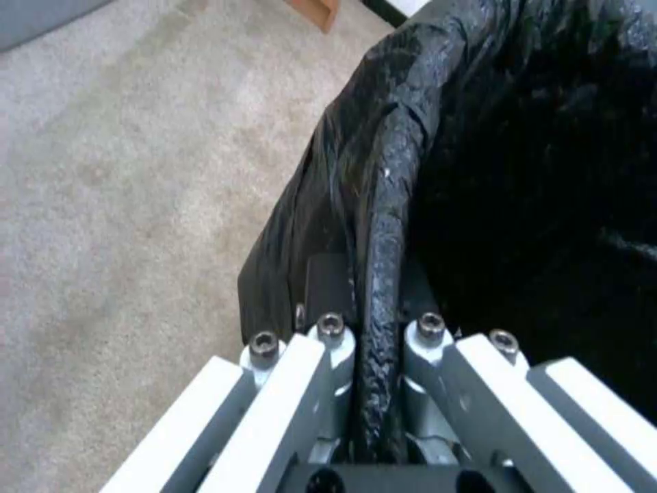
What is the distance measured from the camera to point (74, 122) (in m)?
0.498

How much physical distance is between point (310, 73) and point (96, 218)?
0.563 metres

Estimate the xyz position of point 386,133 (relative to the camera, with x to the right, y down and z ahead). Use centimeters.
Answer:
(1.8, -2.7, 10.8)

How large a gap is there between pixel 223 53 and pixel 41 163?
39.5 cm

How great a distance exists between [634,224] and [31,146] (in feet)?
2.118

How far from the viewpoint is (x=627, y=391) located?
0.694 ft

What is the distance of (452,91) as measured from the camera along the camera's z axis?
0.132 metres

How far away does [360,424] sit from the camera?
0.086 metres

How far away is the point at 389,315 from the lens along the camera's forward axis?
0.093m

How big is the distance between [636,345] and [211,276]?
0.457 m

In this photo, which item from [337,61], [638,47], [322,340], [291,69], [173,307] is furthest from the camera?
[337,61]

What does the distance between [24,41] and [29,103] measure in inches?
3.95

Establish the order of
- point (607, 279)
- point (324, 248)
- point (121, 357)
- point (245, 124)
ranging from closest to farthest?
point (324, 248)
point (607, 279)
point (121, 357)
point (245, 124)

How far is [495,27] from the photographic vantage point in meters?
0.136

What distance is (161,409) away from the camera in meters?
0.387

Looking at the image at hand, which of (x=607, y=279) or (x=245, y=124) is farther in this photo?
(x=245, y=124)

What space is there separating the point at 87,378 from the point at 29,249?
144 mm

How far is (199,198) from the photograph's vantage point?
1.755 feet

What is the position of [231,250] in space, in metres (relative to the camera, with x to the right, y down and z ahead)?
(-0.151, 0.006, 0.519)

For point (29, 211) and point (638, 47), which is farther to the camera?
point (29, 211)

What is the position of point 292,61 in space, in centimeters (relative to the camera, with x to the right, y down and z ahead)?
(-9.1, -34.5, 83.5)

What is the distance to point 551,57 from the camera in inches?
6.22

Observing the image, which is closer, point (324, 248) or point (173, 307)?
point (324, 248)
